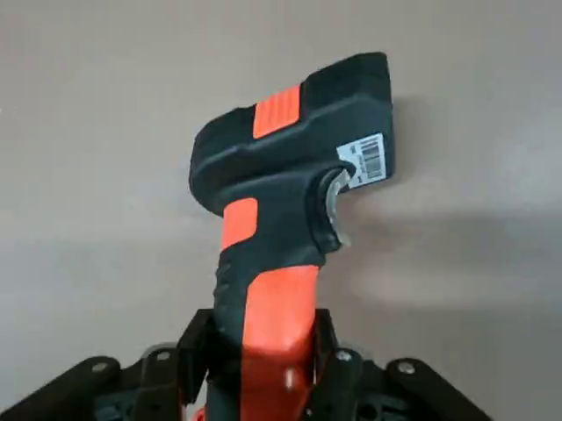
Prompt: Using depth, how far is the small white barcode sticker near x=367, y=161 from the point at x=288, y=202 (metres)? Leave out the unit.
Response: 0.037

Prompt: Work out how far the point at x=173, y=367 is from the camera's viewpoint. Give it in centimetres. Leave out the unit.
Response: 10.0

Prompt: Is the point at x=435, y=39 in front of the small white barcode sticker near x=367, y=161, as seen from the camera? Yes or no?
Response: no

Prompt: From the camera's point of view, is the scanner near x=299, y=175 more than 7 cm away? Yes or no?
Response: yes

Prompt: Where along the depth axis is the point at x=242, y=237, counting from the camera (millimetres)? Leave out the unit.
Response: 137

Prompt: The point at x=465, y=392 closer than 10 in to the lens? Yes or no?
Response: yes

